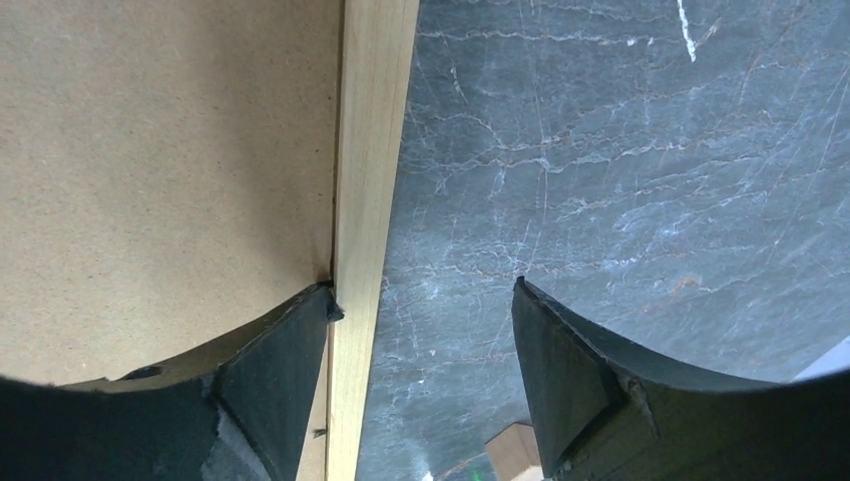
forward distance from the fingertips along the gripper's pointing direction to the wood strip at (379,29) = 2.1 cm
the wood strip at (379,29) offset from gripper (L/R) = 0.9 cm to the left
